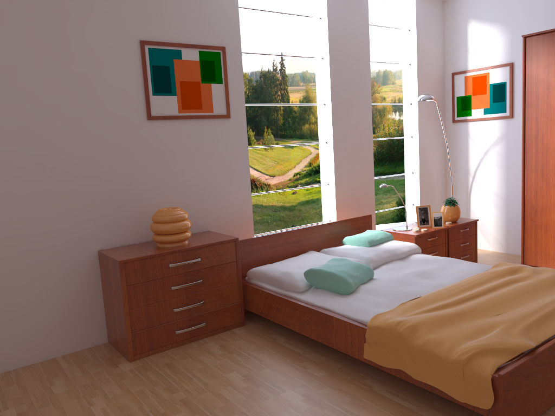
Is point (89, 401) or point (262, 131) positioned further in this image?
point (262, 131)

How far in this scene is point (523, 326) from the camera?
2.21 meters

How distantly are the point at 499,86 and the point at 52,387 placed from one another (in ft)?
14.7

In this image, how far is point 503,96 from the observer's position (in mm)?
4628

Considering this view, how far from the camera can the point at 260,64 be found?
612cm

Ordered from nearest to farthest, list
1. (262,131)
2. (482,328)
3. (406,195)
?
(482,328) → (406,195) → (262,131)

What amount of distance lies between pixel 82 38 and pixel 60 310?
1.68m

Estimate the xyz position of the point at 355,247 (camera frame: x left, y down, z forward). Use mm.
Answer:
(-608, 307, 3757)

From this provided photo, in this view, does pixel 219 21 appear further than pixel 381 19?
No

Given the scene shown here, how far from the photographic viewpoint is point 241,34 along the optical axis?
5964 mm

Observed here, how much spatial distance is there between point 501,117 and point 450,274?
2.27m

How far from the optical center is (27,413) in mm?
2352

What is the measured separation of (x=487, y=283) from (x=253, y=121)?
3962 mm

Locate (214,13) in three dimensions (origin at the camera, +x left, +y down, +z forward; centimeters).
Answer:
(45, -140, 346)

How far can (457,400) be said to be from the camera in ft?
6.69

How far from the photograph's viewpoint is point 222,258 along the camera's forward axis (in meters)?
3.18

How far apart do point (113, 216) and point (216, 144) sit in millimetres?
908

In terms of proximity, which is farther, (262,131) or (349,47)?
(262,131)

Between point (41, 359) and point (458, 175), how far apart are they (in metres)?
4.23

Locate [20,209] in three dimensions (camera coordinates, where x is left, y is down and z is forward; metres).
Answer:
(1.50, 0.01, 2.81)

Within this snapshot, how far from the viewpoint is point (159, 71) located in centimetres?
324

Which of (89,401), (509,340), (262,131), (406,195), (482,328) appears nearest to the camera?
(509,340)

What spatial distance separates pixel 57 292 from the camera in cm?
297
